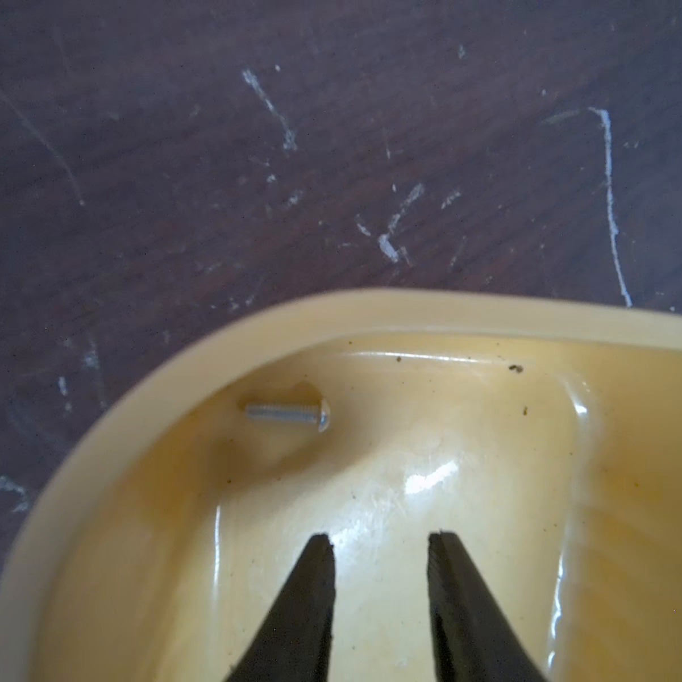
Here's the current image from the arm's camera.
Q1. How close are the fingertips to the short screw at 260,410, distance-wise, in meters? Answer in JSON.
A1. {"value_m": 0.047}

